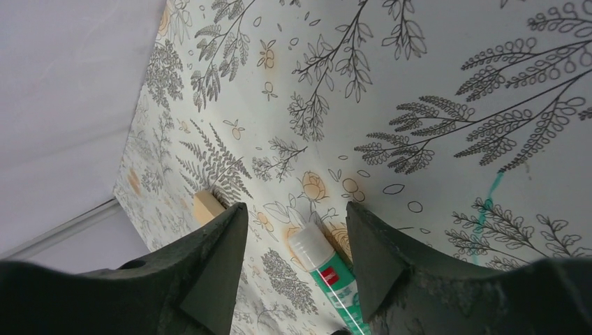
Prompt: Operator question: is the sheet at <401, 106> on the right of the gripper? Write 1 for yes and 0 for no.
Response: 1

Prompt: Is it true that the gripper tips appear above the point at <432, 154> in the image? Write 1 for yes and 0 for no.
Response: 0

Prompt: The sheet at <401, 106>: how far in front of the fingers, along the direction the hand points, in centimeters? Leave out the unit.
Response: 0.6

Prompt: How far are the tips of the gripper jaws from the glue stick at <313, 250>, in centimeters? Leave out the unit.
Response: 3.6

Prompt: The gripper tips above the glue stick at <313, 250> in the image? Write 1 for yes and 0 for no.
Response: 1

